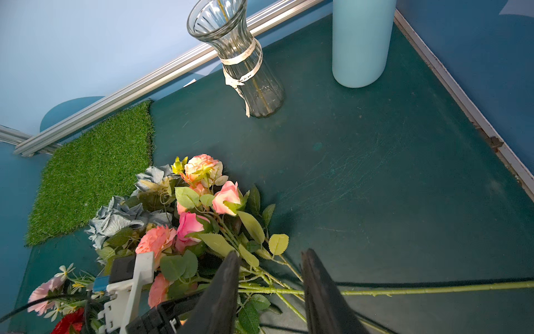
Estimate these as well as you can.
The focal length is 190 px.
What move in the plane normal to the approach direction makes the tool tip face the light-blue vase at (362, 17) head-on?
0.129 metres to the right and 0.136 metres up, roughly.
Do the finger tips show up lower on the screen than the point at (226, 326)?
No.
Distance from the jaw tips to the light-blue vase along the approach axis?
0.259 metres ahead.
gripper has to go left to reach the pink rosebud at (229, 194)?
yes
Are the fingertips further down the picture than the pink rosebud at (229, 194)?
Yes.
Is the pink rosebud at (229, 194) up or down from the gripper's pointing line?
In the tool frame, the vertical direction toward the pink rosebud at (229, 194) is down.
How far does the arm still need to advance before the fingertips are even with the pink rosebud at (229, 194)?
Roughly 0.227 metres ahead of the tips.
